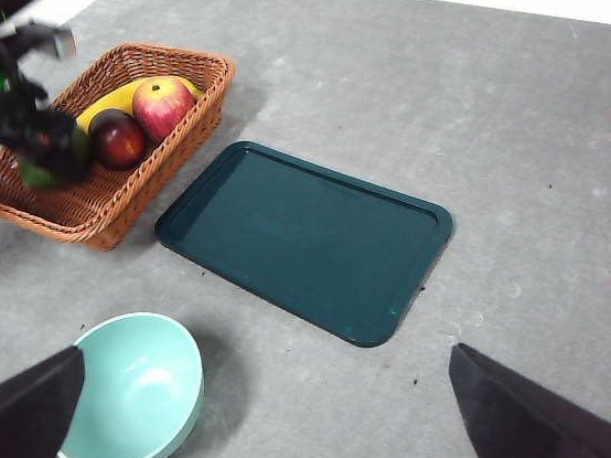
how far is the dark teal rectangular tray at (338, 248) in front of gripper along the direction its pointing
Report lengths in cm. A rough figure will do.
33

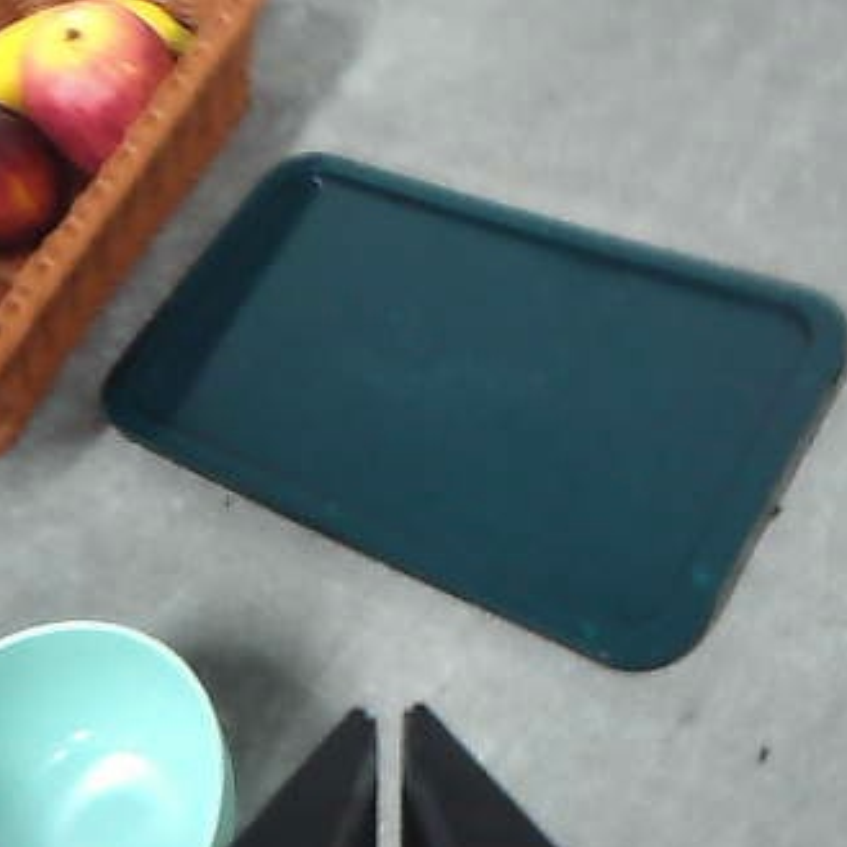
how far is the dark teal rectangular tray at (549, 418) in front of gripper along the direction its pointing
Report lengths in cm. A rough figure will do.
31

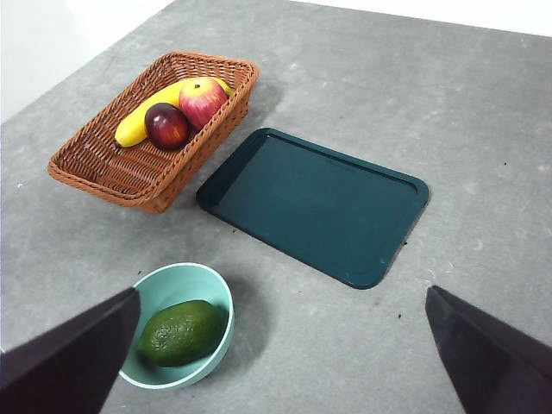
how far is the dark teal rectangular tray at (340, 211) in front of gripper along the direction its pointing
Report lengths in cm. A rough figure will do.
33

